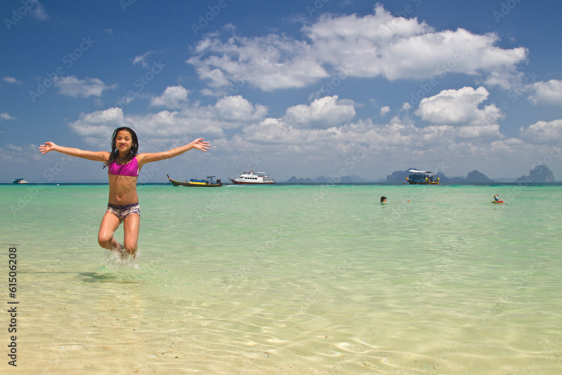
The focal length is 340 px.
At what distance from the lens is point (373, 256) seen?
8219mm

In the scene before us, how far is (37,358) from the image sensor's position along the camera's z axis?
305 centimetres

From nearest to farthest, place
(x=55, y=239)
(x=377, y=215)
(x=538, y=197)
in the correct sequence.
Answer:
(x=55, y=239)
(x=377, y=215)
(x=538, y=197)

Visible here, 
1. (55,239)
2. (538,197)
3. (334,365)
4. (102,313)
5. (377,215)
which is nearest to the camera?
(334,365)

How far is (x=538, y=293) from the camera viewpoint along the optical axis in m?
5.29

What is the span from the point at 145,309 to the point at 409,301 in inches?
144

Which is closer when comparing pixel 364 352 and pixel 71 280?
pixel 364 352

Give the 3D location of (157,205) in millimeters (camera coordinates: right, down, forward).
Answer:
(-9666, 1409, 26859)

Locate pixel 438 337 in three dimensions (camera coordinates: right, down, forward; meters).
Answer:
(1.70, 1.62, 3.70)

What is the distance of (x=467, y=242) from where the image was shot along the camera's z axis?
10148mm

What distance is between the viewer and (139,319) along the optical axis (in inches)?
160

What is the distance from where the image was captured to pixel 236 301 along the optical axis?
492 cm

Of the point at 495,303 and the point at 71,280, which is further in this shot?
the point at 71,280

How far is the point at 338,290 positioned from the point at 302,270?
4.78ft

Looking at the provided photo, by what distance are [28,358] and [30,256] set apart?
613cm

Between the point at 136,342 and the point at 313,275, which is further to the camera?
the point at 313,275

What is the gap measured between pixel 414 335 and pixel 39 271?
6695mm

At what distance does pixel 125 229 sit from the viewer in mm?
5867

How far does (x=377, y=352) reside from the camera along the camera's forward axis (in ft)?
11.1

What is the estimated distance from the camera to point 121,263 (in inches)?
268

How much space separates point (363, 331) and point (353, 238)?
720 cm

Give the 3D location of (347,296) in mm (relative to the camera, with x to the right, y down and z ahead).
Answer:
(1012, 1649, 5211)

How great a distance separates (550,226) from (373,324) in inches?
530
